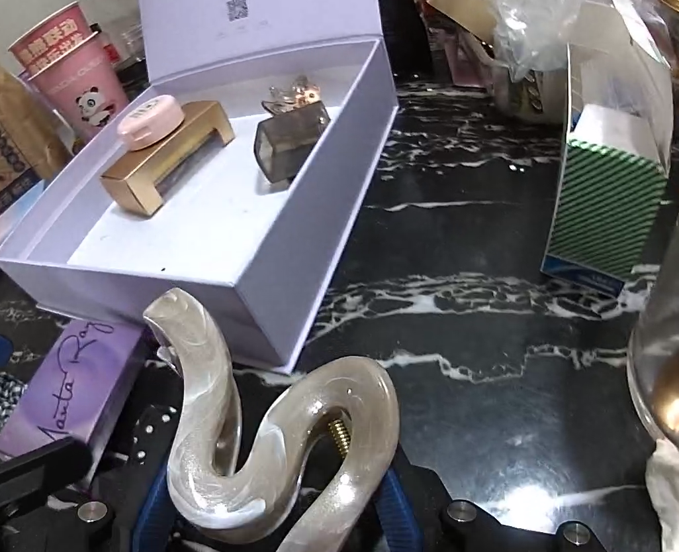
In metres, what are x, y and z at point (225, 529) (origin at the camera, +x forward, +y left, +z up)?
(0.077, 0.025, -0.057)

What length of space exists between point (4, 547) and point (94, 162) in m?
0.312

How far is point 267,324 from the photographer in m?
0.150

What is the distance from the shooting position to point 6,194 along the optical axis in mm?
334

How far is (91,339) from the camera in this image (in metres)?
0.178

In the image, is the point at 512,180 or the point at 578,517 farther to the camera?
the point at 512,180

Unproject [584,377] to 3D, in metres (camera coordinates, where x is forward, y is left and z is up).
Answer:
(0.139, -0.100, -0.036)

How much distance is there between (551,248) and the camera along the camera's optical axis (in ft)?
0.526

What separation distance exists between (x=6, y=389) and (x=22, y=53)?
1.048 feet

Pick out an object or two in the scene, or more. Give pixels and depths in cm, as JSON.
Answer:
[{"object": "green striped carton", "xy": [611, 203], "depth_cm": 12.7}, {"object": "pearly wavy hair clip", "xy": [220, 454], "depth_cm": 9.5}, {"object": "flat purple box", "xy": [68, 395], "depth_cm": 14.9}, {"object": "open lavender gift box", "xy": [214, 295], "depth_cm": 13.7}]

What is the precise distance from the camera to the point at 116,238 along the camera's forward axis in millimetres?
269

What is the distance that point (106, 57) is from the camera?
32.9 centimetres

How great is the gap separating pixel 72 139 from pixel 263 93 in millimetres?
316

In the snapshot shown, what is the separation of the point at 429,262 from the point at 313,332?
0.065 metres

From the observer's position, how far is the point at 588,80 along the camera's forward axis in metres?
0.146

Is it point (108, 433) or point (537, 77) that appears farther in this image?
point (537, 77)

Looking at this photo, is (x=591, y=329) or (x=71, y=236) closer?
(x=591, y=329)

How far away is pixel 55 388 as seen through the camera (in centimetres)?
15.2
